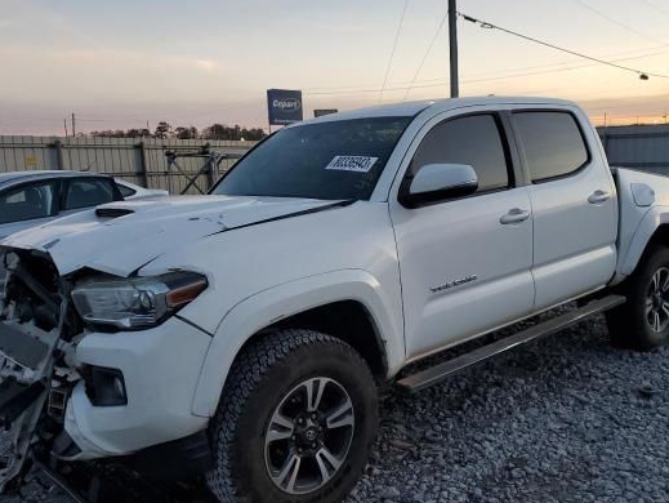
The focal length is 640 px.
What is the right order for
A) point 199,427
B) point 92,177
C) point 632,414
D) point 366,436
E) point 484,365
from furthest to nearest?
point 92,177
point 484,365
point 632,414
point 366,436
point 199,427

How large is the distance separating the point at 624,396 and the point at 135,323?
3.37 meters

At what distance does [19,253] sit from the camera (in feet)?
10.2

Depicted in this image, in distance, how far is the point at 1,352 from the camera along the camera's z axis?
302 centimetres

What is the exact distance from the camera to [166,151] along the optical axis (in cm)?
1960

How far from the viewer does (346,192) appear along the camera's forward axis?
3405 millimetres

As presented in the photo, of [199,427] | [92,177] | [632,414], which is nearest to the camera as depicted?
[199,427]

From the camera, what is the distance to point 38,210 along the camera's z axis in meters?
8.22

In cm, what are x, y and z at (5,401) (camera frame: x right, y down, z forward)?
(-141, 64, 272)

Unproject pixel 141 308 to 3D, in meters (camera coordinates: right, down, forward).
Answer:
(-0.74, 0.22, 2.45)

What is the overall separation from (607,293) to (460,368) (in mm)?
2133

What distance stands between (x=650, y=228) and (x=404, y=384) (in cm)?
271

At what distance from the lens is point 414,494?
10.3ft

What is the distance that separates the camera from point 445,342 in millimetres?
3494

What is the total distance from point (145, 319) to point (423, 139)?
1868 millimetres

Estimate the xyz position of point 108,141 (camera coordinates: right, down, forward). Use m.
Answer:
(-6.69, -3.26, 19.12)

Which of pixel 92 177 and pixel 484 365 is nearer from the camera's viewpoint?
pixel 484 365

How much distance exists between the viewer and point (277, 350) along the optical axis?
2.67 m

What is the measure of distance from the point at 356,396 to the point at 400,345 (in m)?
0.39

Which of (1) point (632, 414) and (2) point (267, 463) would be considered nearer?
(2) point (267, 463)

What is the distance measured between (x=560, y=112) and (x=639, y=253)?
1222 millimetres

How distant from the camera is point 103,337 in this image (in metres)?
2.46

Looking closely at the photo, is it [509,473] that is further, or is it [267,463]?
[509,473]
